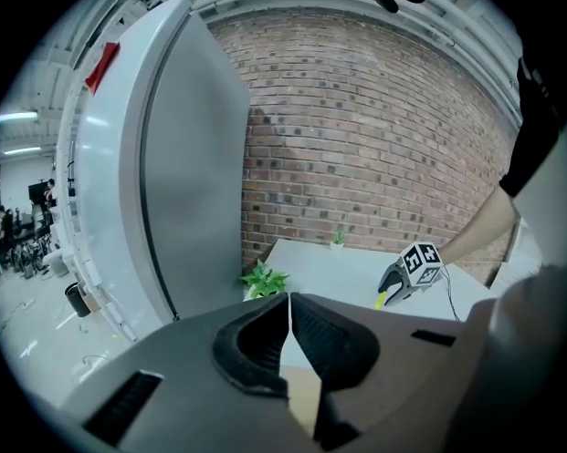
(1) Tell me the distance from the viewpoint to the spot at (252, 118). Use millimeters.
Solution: around 605 mm
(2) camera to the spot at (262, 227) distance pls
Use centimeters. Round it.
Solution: around 76 cm
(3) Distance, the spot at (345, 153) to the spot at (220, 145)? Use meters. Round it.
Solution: around 0.56 m
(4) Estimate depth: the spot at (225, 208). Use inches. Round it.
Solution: around 21 in
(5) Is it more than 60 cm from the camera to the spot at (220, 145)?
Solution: no
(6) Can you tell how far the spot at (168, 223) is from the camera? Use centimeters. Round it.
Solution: around 26 cm
